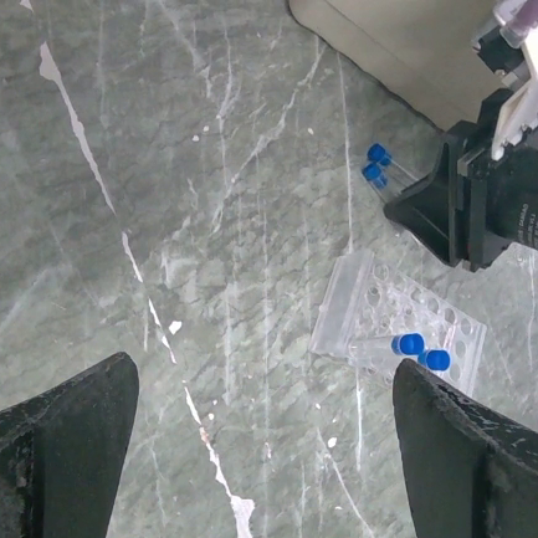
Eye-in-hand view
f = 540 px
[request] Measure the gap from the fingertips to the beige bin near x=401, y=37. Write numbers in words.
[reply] Thirty-one centimetres
